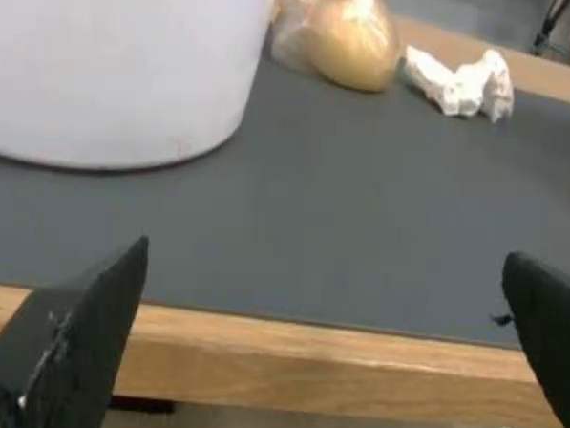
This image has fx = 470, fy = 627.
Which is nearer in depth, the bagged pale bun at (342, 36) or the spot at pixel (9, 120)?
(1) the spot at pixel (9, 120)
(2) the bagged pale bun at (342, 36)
1
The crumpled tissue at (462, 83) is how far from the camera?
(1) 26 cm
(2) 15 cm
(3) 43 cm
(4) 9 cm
3
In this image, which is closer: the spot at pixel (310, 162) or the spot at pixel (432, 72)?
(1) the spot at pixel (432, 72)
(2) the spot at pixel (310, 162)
2
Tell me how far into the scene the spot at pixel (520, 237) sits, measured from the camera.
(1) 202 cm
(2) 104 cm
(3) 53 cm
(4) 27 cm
4
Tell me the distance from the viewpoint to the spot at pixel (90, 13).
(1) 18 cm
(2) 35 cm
1
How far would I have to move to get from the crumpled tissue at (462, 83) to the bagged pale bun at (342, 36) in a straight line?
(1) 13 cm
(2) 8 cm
1
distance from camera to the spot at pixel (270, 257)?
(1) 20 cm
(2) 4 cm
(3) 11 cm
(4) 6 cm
1
